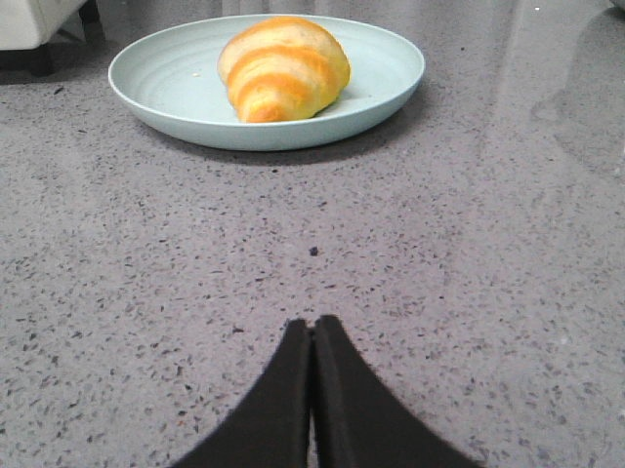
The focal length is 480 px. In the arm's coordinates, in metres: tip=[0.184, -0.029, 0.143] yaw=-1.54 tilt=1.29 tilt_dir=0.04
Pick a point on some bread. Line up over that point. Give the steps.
Bread: at (283, 68)
Going straight down, the gripper lands at: (324, 434)
Gap right in the image: about -0.015 m
Gap up in the image: about 0.201 m
Image right, in the arm's axes = (cos(yaw), sin(yaw)) = (cos(-1.54), sin(-1.54)) = (0.031, -1.000)
Image up, in the arm's axes = (-sin(yaw), cos(yaw)) = (1.000, 0.031)
Move = gap right * image right + gap up * image up = -0.015 * (0.031, -1.000) + 0.201 * (1.000, 0.031) = (0.201, 0.021) m
New position = tip + move = (0.184, -0.029) + (0.201, 0.021) = (0.385, -0.008) m
Distance to move = sqrt(0.201^2 + 0.021^2) = 0.202 m
Lined up before the move (within 0.02 m)? 0.202 >= 0.02, so no
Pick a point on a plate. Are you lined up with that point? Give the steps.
Plate: at (163, 75)
Going straight down, the gripper lands at: (324, 434)
Gap right in the image: about -0.106 m
Gap up in the image: about 0.268 m
Image right, in the arm's axes = (cos(yaw), sin(yaw)) = (cos(-1.54), sin(-1.54)) = (0.031, -1.000)
Image up, in the arm's axes = (-sin(yaw), cos(yaw)) = (1.000, 0.031)
Move = gap right * image right + gap up * image up = -0.106 * (0.031, -1.000) + 0.268 * (1.000, 0.031) = (0.265, 0.114) m
New position = tip + move = (0.184, -0.029) + (0.265, 0.114) = (0.449, 0.085) m
Distance to move = sqrt(0.265^2 + 0.114^2) = 0.288 m
Lined up (within 0.02 m)? 0.288 >= 0.02, so no
